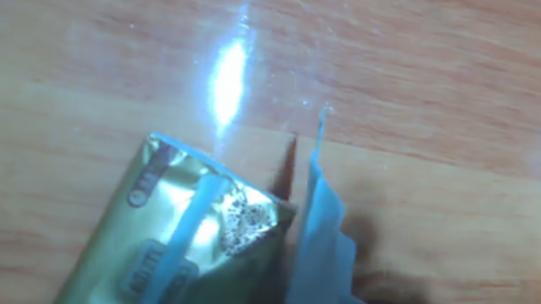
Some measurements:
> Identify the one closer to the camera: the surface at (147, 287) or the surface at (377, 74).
The surface at (147, 287)
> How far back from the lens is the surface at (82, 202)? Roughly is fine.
0.37 m
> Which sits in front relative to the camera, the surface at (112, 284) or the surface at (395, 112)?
The surface at (112, 284)
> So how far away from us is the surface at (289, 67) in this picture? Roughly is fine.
0.38 m
